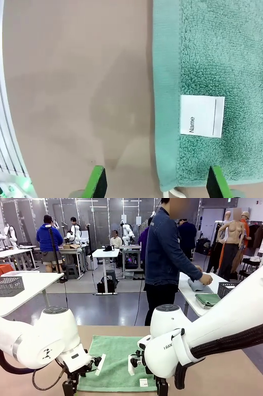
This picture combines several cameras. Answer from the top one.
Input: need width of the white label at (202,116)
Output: 1.3 inches
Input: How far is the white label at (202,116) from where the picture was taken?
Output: 5.2 inches
